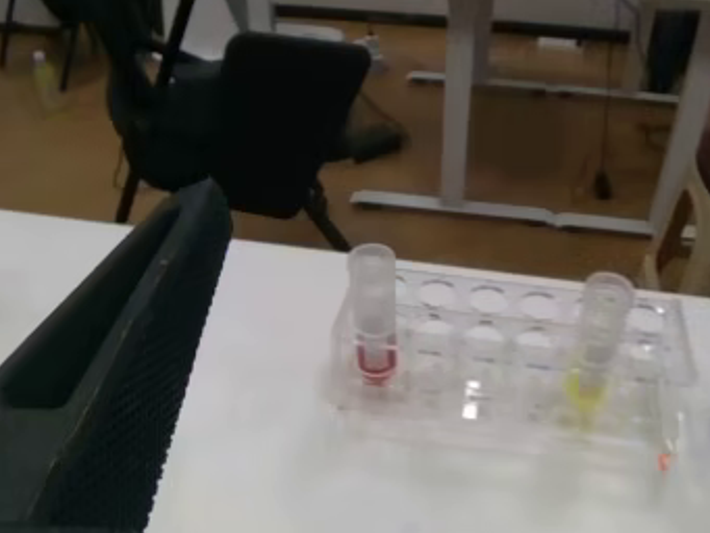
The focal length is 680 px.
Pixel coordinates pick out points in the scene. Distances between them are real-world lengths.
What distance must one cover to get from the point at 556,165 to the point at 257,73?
1335mm

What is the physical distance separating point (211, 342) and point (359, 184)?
5.200 ft

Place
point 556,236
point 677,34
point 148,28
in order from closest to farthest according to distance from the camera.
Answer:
point 556,236 → point 677,34 → point 148,28

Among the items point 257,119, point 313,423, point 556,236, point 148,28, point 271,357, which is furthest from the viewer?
point 148,28

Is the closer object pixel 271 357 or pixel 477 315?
pixel 477 315

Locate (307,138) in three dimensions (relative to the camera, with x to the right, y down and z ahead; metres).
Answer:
(-0.081, -0.229, 1.219)

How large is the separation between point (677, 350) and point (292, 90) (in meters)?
0.866

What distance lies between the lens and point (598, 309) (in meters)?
0.413

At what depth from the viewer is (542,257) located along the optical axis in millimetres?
1774

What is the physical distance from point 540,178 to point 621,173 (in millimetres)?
275

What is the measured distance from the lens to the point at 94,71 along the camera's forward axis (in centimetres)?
283.1

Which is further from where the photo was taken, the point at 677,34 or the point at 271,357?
the point at 677,34

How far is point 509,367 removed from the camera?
1.571 ft

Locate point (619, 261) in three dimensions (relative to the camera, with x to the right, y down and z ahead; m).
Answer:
(0.711, -0.013, 1.743)

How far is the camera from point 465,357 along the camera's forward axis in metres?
0.486

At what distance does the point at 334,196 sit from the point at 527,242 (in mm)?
602

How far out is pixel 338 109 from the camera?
3.955 feet

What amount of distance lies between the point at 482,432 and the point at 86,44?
2.989 metres

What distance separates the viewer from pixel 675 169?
65.63 inches

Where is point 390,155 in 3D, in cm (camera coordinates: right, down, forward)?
(12.4, -37.3, 224.9)

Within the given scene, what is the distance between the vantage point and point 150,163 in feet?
4.256

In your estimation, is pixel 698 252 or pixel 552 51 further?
pixel 552 51

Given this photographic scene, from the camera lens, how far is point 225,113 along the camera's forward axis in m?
1.145
